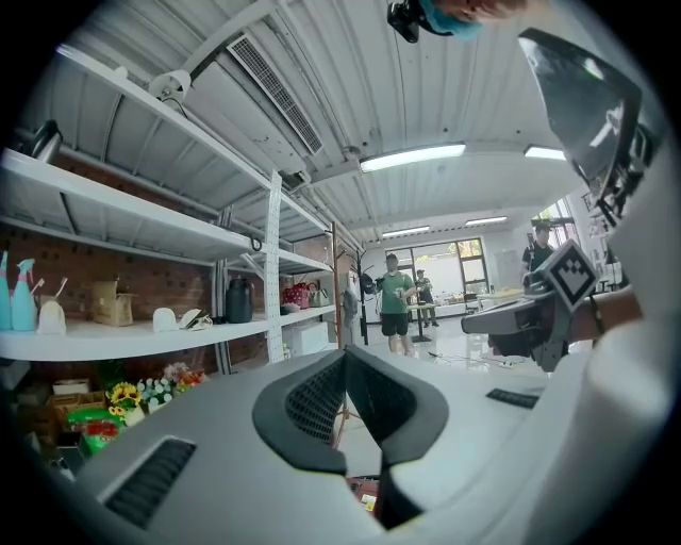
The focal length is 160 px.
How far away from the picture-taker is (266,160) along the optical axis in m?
1.370

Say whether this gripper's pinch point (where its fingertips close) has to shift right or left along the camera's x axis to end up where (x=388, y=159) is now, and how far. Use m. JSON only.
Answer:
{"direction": "right", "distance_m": 0.471}

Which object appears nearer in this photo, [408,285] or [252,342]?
[252,342]

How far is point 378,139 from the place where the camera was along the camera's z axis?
1.574m

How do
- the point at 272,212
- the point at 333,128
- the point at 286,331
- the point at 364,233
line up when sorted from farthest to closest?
1. the point at 364,233
2. the point at 333,128
3. the point at 286,331
4. the point at 272,212

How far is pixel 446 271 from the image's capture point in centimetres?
498.9

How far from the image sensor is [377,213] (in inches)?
137.58

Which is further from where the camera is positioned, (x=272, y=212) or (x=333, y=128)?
(x=333, y=128)

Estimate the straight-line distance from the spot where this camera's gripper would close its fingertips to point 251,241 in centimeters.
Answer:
81.0

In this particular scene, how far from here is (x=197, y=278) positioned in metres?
0.939

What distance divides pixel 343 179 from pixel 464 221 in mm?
4196

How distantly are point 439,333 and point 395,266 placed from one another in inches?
91.78

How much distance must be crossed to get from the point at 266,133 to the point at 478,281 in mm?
6702

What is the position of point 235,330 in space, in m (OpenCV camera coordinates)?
(-0.464, 0.250, 0.593)

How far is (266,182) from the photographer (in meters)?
0.861

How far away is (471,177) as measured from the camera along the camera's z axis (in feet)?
7.069

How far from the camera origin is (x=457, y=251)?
493.0 cm

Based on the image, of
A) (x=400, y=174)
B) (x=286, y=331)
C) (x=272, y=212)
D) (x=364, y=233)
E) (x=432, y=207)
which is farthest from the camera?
(x=364, y=233)

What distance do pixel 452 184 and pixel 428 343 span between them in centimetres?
311.5

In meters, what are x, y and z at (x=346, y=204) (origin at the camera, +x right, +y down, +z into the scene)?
(0.059, -1.357, 3.062)

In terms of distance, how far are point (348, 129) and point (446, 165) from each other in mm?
1647

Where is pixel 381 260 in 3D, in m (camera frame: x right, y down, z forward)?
(1.264, -0.408, 5.223)

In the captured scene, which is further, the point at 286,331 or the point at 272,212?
the point at 286,331

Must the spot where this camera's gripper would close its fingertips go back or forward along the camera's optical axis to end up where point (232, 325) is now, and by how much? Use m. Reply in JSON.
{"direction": "forward", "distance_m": 0.504}

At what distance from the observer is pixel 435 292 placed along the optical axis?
5.022 m

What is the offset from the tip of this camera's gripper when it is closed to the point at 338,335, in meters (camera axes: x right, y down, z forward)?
(-0.041, 0.414, 1.022)

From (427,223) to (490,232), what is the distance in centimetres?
290.4
